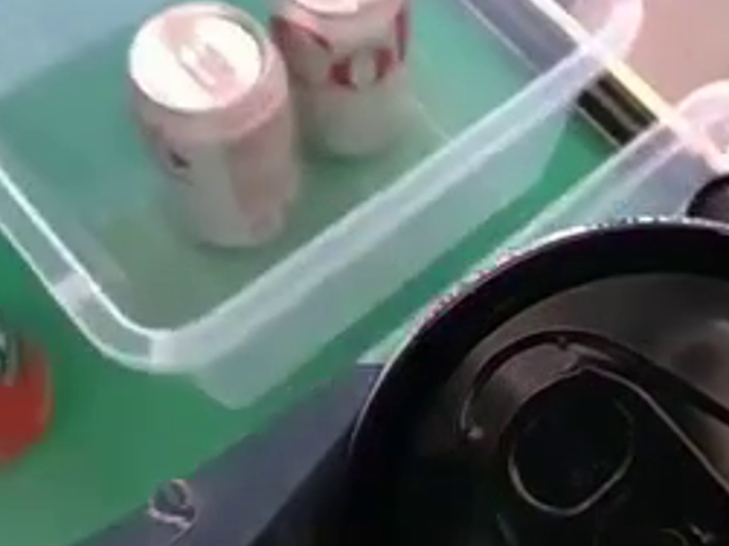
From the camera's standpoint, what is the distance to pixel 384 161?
523 millimetres

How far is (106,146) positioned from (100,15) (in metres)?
0.103

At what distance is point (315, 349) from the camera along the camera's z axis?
48.1 cm

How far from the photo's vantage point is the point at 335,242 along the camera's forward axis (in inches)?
13.53

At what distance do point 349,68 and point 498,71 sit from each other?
13.7 cm

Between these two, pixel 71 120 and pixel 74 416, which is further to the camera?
pixel 71 120

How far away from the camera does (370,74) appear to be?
44.8 centimetres

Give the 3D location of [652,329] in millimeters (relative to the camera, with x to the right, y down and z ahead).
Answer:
(26, 5, 82)

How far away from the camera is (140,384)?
18.97 inches

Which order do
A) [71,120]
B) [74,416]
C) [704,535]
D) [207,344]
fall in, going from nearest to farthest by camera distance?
1. [704,535]
2. [207,344]
3. [74,416]
4. [71,120]

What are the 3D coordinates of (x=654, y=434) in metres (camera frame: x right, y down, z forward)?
(0.025, 0.014, 0.079)

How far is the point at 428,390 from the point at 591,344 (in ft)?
0.050

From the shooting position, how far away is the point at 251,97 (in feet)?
1.310

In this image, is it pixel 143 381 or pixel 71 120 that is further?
pixel 71 120

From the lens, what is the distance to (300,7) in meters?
0.418

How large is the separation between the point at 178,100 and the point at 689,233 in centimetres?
33.8

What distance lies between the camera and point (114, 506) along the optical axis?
46.0cm
